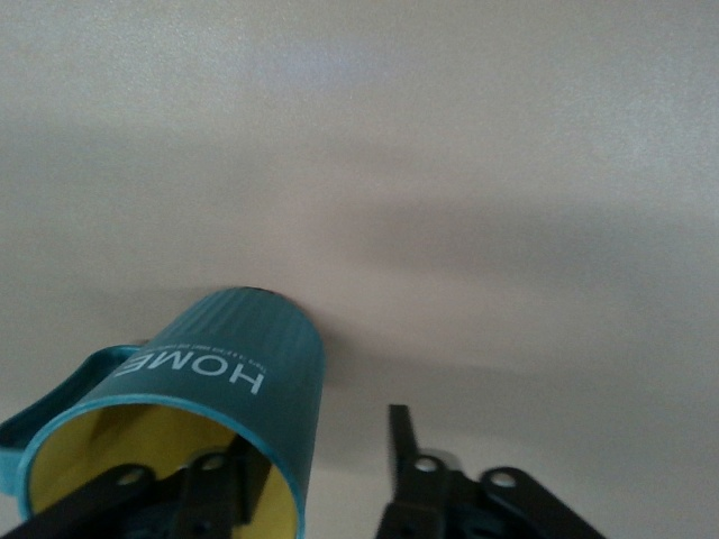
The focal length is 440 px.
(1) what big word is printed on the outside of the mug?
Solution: home
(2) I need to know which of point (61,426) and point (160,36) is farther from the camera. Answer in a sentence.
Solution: Out of point (61,426) and point (160,36), the one further from the camera is point (160,36).
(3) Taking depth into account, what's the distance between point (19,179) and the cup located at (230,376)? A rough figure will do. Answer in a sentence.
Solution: The vector from point (19,179) to the cup located at (230,376) has a length of 15 cm.
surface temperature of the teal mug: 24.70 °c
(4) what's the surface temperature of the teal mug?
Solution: 24.70 °c
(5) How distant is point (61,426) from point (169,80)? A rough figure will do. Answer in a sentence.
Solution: Going straight from point (169,80) to point (61,426) covers 14 cm.
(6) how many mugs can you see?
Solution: there is one mug.
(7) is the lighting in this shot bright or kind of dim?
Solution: kind of dim
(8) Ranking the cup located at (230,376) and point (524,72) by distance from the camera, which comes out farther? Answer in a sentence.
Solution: For the cup located at (230,376) versus point (524,72), the deeper object is point (524,72).
